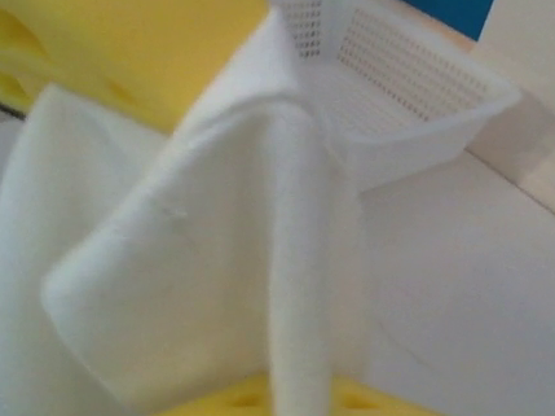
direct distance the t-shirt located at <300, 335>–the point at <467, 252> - 47.3 cm.
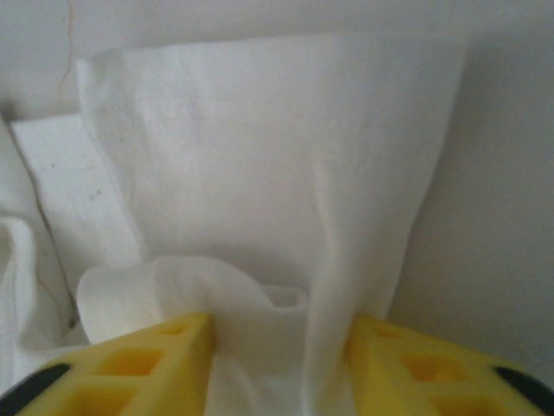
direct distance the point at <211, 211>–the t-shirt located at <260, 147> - 2.7 cm.
